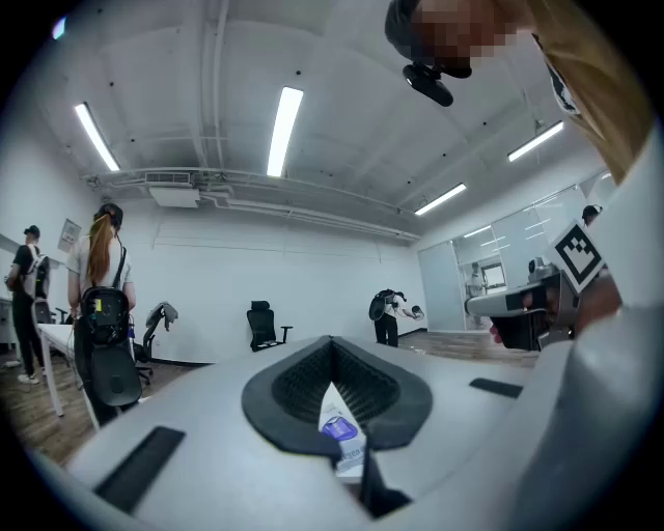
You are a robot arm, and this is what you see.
Pixel (250, 233) vs pixel (357, 223), which is nearer the lens?
pixel (250, 233)

Need depth of pixel (403, 163) from the camera.
about 2.8 meters

Looking at this photo, what's the depth of pixel (415, 204)?
about 3.9 meters

How far are pixel (357, 223) and pixel (305, 277) from each other?
about 1.5 meters

Please compute the straight-line distance between pixel (251, 281) and pixel (415, 204).
about 4.4 meters

